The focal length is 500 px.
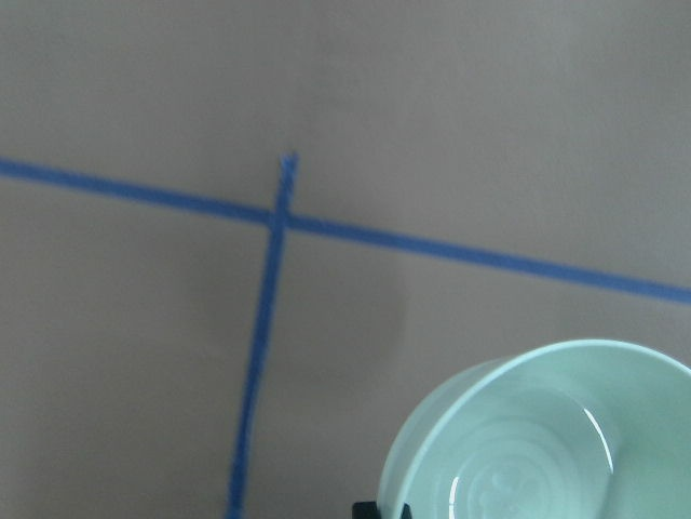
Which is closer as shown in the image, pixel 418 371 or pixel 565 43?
pixel 418 371

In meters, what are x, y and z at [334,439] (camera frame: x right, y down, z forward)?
(-0.007, 0.104, 0.295)

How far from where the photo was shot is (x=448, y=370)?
306mm

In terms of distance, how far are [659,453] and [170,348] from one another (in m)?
0.246

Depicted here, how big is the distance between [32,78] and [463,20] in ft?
0.894

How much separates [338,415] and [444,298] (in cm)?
9.5

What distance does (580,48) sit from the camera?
33.8 cm

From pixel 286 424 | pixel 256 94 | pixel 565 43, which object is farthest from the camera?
pixel 565 43

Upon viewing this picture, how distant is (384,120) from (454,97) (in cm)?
4.8

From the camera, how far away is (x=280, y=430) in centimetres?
29.2

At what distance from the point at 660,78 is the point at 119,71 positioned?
0.355m

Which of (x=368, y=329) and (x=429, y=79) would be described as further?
(x=429, y=79)

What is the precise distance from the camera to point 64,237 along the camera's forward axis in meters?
0.293

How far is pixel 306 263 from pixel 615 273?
20.0 cm

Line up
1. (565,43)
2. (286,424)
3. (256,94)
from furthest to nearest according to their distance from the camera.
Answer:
(565,43) → (256,94) → (286,424)

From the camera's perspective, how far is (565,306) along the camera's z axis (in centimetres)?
31.8

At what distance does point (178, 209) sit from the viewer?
30.1 cm

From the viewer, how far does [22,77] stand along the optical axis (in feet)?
0.984

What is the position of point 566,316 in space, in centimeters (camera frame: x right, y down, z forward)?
(13.9, 3.4, 31.7)

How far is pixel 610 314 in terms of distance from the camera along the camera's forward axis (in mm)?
320

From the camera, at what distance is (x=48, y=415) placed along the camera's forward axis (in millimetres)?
281

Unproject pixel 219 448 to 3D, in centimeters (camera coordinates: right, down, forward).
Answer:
(-7.3, 10.7, 28.8)
